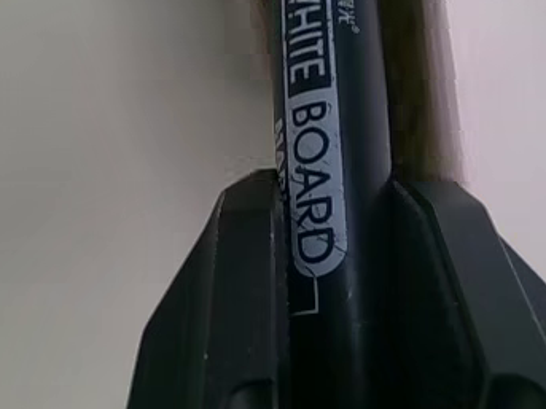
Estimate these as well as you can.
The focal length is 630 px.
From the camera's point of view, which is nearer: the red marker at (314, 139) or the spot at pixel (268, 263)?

the spot at pixel (268, 263)

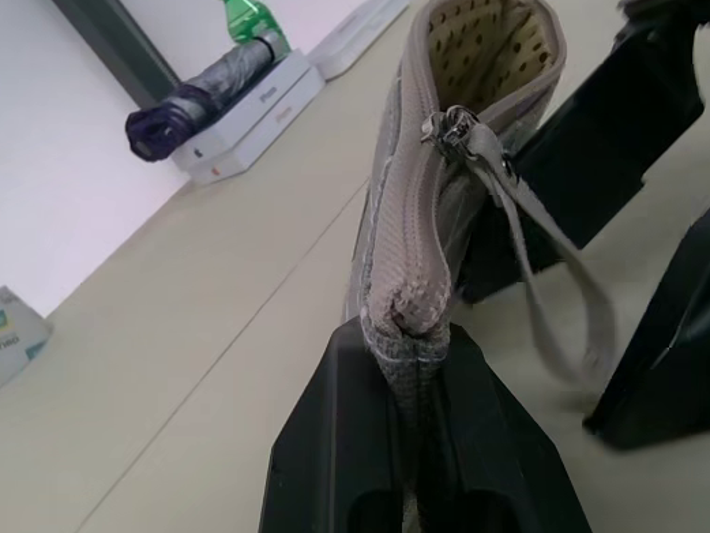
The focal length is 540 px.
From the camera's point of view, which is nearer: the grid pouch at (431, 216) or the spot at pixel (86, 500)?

the grid pouch at (431, 216)

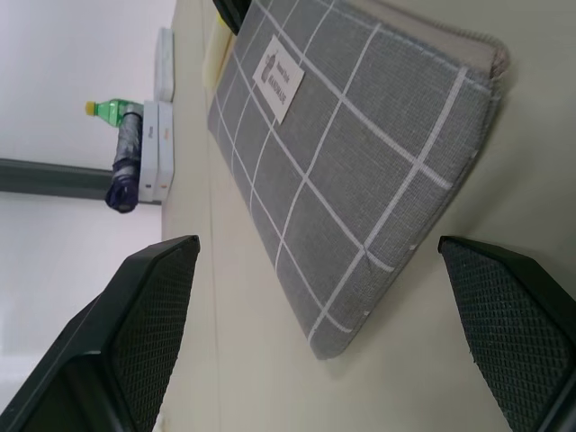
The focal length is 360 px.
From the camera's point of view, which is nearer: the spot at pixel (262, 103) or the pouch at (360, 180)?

the pouch at (360, 180)

